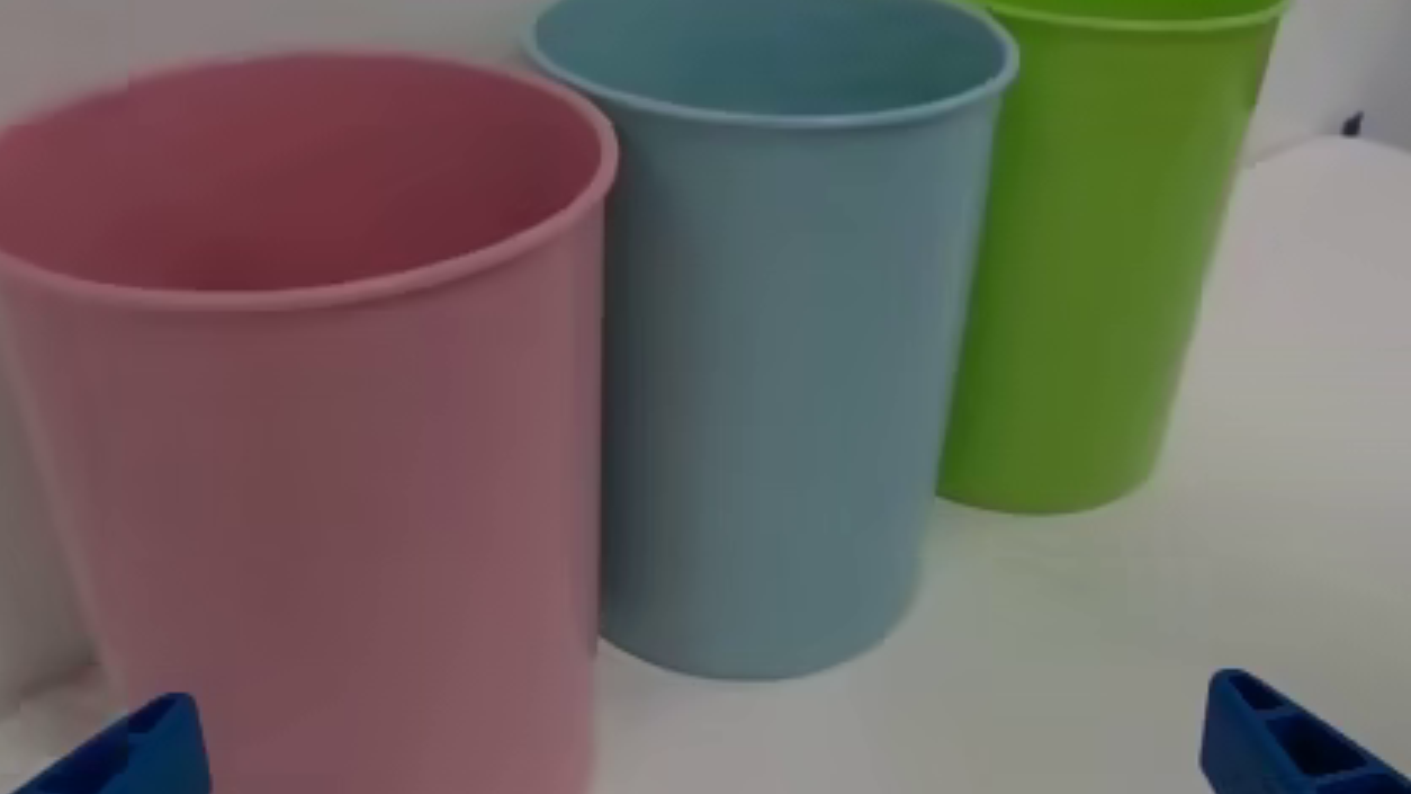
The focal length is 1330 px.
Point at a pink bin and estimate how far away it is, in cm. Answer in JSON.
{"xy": [322, 508], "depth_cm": 31.4}
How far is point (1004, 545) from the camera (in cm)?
56.6
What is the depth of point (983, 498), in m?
0.585
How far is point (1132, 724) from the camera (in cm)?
48.1
